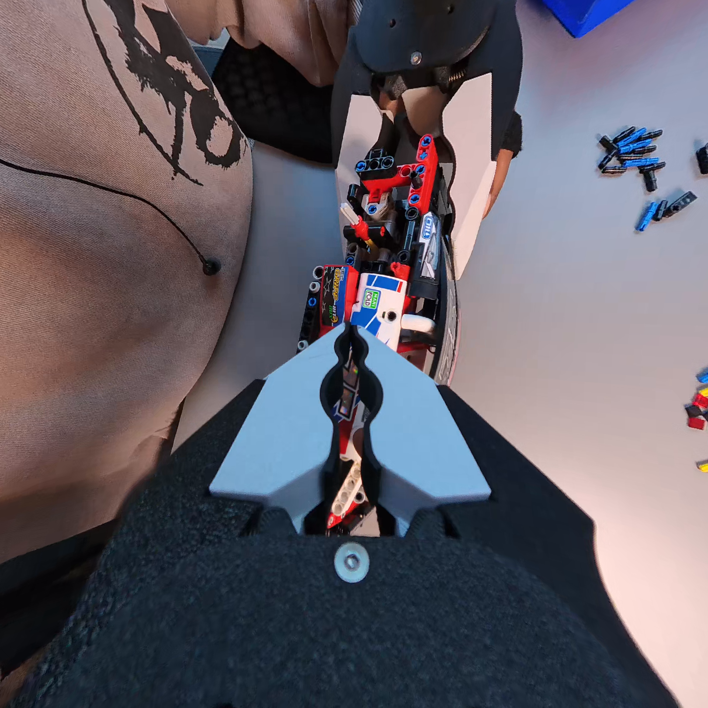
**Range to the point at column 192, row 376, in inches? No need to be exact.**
11 in

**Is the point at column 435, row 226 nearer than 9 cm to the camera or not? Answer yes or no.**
No

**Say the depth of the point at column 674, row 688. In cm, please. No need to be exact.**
22 cm

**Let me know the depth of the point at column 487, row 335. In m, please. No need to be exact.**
0.26 m

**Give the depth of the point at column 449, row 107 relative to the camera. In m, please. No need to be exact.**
0.16 m

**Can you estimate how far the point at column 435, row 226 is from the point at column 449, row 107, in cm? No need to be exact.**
7 cm

